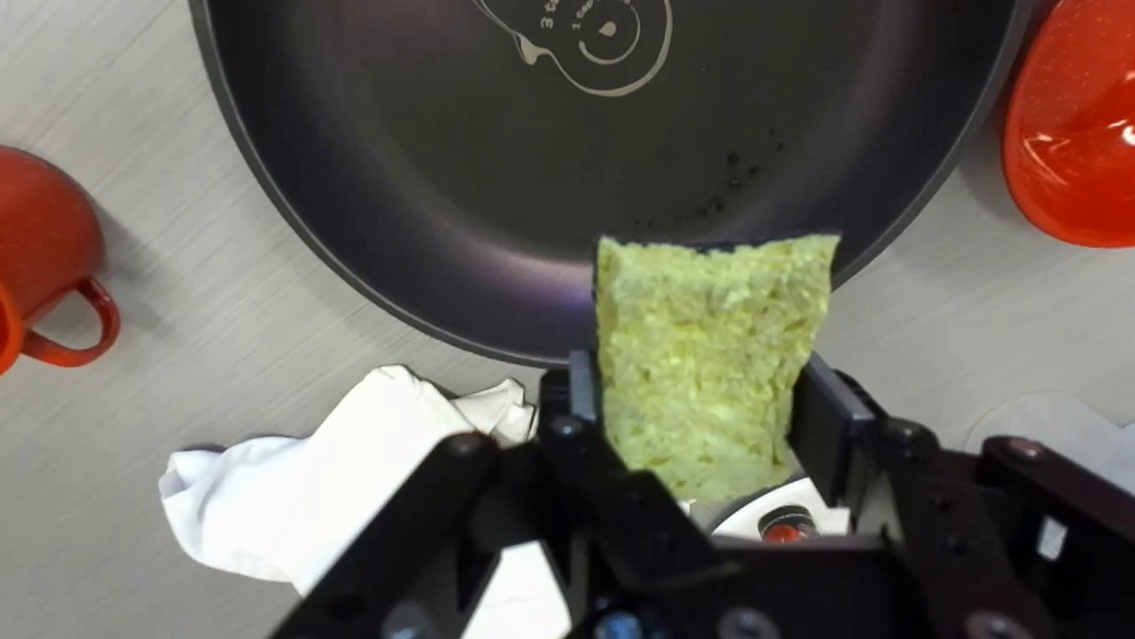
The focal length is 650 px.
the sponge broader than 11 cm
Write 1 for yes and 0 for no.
0
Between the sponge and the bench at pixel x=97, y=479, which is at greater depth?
the bench
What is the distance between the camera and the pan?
approx. 32.5 cm
